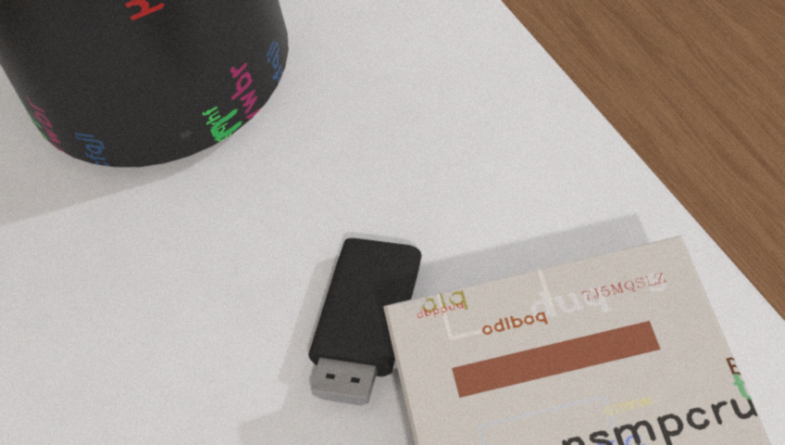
Looking through the camera, the surface at (215, 170) is about 13.1 in away.
Relative to the camera, the surface at (672, 402) sits at a depth of 9.6 in.
The plug located at (360, 318) lies at roughly 11.4 in from the camera.
The depth of the surface at (710, 267) is 11.6 in.
The z-distance from the camera to the surface at (48, 83) is 12.0 in.
As far as I can tell, the surface at (103, 33) is 11.3 in from the camera.
As the crow flies, the plug located at (360, 318) to the surface at (48, 83) is 4.0 in.
